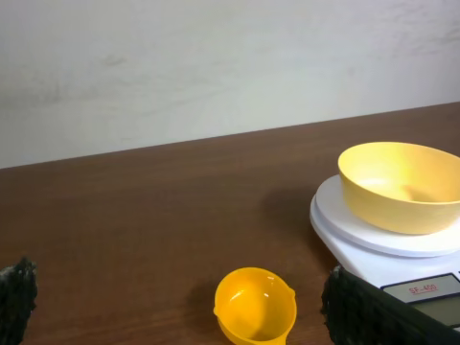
In image terms, the vertical direction the yellow bowl at (412, 186) must move to reach the white scale at (429, 268) is down.
The gripper backs away from the yellow bowl at (412, 186) by moving to the left.
For the white scale at (429, 268) to be centred across the width of the image, it must move to the left.
